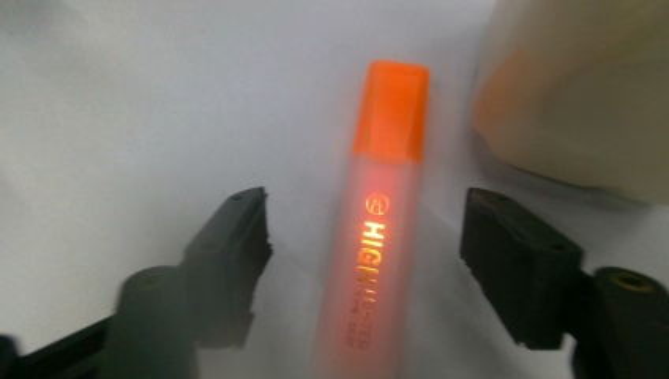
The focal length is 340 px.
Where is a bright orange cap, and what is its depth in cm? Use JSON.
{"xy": [388, 138], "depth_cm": 11.6}
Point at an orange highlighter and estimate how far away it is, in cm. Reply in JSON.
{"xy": [360, 321], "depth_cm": 9.7}
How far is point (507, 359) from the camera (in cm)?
10.5
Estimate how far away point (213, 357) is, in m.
0.10
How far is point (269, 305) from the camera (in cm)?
11.4
